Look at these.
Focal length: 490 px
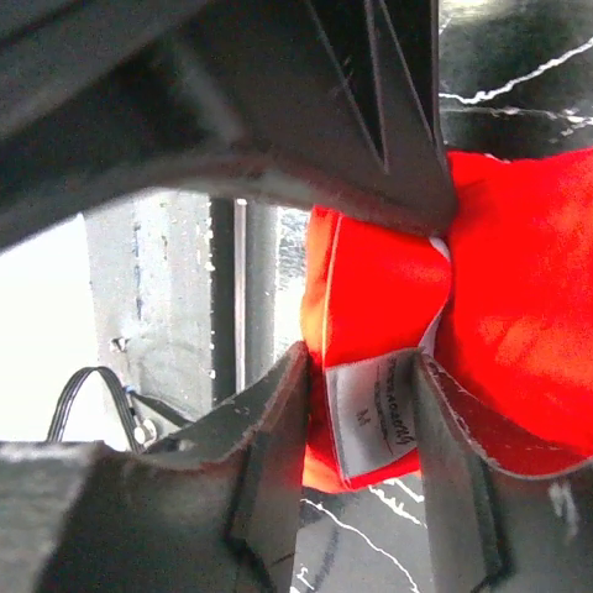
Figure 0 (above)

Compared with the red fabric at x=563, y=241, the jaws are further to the left in the image.
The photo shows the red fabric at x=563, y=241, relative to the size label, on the right.
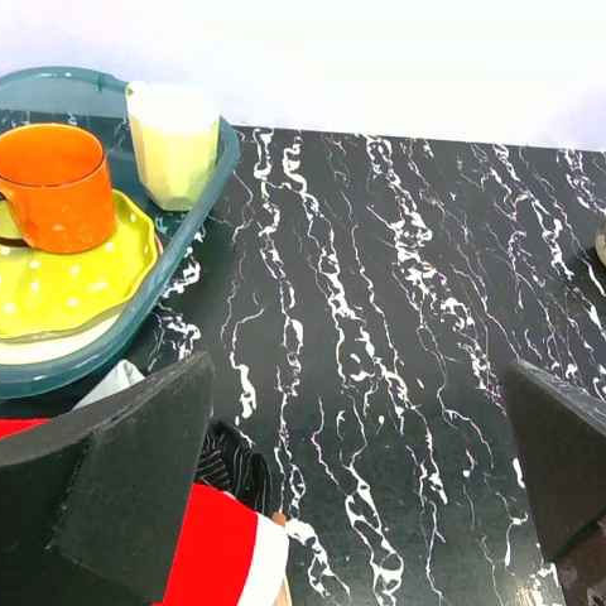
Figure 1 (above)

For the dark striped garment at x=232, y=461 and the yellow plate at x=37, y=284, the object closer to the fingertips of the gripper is the dark striped garment.
